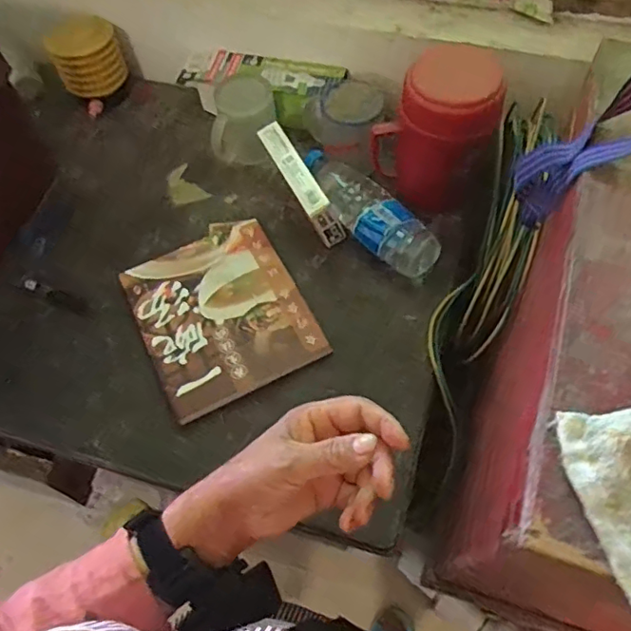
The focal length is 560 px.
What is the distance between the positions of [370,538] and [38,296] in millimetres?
468

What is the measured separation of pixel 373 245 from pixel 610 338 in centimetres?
33.5

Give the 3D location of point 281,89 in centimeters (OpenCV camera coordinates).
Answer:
(-4.6, -30.7, 75.9)

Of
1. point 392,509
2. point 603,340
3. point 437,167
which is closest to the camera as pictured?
point 603,340

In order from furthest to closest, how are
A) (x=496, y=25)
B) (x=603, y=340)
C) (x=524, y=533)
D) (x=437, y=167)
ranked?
(x=496, y=25)
(x=437, y=167)
(x=603, y=340)
(x=524, y=533)

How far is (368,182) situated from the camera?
0.729 m

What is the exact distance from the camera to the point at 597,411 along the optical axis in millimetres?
359

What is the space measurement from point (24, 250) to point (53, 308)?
3.77 inches

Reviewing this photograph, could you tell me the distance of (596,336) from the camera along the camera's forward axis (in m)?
0.382

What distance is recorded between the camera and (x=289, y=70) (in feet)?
2.544

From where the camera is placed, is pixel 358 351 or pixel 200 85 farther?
pixel 200 85

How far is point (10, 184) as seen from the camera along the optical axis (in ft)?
2.656

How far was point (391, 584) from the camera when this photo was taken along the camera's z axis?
123.2cm

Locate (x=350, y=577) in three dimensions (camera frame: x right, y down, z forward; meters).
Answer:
(0.082, 0.618, 1.318)

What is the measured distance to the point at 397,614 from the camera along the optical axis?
45.47 inches

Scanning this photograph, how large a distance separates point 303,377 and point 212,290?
158 millimetres

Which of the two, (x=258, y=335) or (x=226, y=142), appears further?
(x=226, y=142)

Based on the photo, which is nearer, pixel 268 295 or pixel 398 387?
pixel 398 387

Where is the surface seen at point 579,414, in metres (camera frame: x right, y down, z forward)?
(0.167, 0.063, 0.353)

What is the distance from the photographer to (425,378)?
609 mm

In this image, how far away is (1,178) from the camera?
76.9 cm

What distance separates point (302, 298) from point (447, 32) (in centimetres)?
38.1

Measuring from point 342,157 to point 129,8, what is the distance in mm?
452
